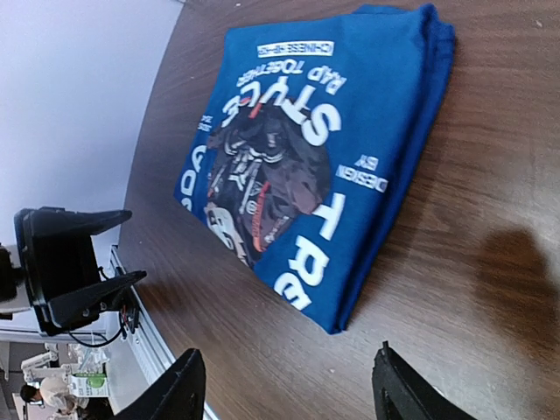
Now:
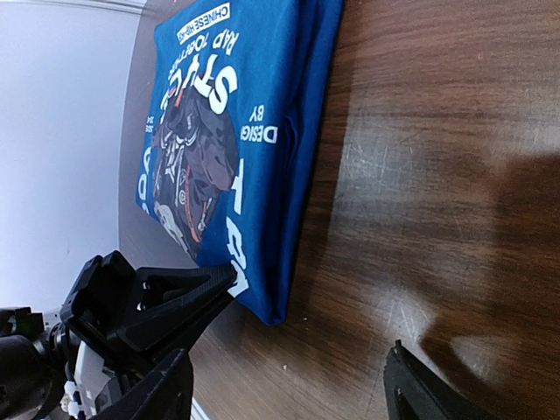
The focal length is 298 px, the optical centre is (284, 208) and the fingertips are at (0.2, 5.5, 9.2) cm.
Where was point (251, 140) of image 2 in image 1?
[357, 183]
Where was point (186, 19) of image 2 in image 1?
[277, 38]
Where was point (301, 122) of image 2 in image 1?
[399, 177]
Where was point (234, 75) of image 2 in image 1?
[338, 117]
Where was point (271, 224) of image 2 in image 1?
[359, 253]
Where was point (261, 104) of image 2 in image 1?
[373, 156]
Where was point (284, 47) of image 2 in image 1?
[406, 117]
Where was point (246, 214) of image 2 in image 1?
[339, 242]
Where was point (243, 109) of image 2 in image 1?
[345, 151]
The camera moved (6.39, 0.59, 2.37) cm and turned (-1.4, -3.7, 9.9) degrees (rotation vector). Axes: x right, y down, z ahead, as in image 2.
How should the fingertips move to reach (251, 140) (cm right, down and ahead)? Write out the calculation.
In image 1: (357, 183)
Lens distortion: small
Without the rotation = (357, 183) rotated by (1.4, 3.7, -9.9) degrees = (372, 161)
Disparity in x = 372 - 251 = 121 px
Pixels from centre = 372 - 284 = 88 px
Depth = (focal length * move right - pixels from centre * move ahead) / disparity = (298 * 6.39 - 88 * 2.37) / 121 = (1904.22 - 208.56) / 121 = 1695.66 / 121 = 14.0 cm
Right of the camera = (x - centre x) * depth / focal length = (251 - 284) * 14.0 / 298 = -1.6 cm
Down from the camera = (y - centre y) * depth / focal length = (140 - 208) * 14.0 / 298 = -3.2 cm
From the fingertips = (right, down, depth) - fingertips = (-1.6, -3.2, 14.0) - (0.2, 5.5, 9.2) = (-1.8, -8.7, 4.8) cm
Between the fingers? no
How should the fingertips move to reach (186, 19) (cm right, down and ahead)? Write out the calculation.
In image 1: (277, 38)
Lens distortion: too large to triangulate
Estimated depth: about 21.2 cm
Right of the camera: about -8.4 cm
Down from the camera: about -16.3 cm
From the fingertips = (right, down, depth) - fingertips = (-8.4, -16.3, 21.2) - (0.2, 5.5, 9.2) = (-8.6, -21.8, 12.0) cm
Between the fingers? no
